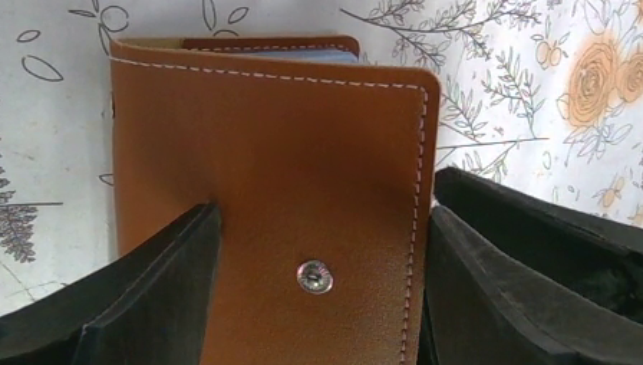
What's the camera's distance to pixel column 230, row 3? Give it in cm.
around 16.5 cm
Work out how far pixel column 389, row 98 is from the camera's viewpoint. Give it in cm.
around 12.8 cm
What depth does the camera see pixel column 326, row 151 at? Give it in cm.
around 13.5 cm
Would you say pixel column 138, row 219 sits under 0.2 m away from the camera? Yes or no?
yes
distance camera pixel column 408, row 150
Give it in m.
around 0.132 m
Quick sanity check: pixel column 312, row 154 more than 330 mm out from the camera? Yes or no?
no
